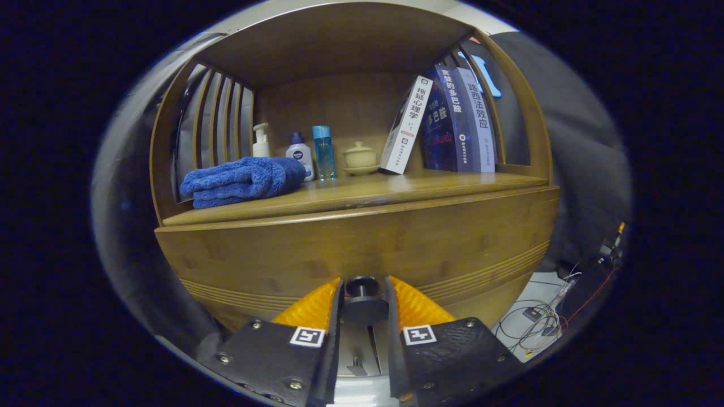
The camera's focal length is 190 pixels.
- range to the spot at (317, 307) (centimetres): 9.8
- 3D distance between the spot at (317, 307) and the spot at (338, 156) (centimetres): 43.8
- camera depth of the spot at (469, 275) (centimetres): 16.2
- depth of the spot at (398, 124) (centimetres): 33.4
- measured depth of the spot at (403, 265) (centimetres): 14.8
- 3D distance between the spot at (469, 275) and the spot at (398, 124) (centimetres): 33.0
